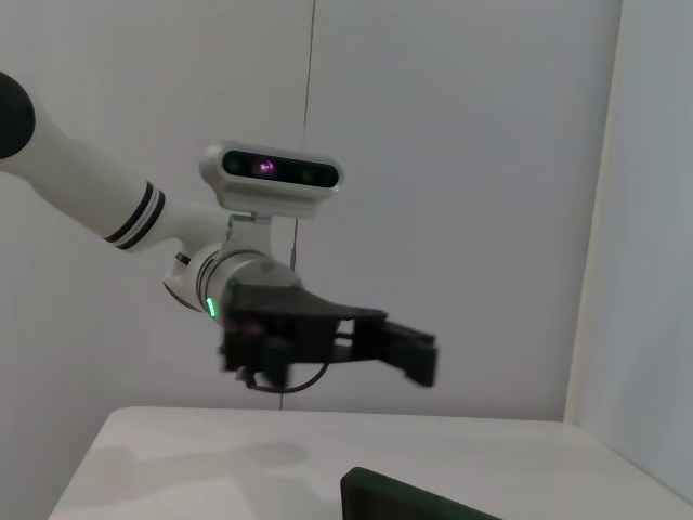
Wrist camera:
How far back from the lens is the spot at pixel (335, 140)? A rough figure will do.

Approximately 71 cm.

Along the viewing direction, how far away is the spot at pixel (671, 113)? A rough figure will do.

Approximately 67 cm.

Find the distance between the spot at pixel (289, 465) and the camera. A rough figure will do.

Approximately 59 cm.

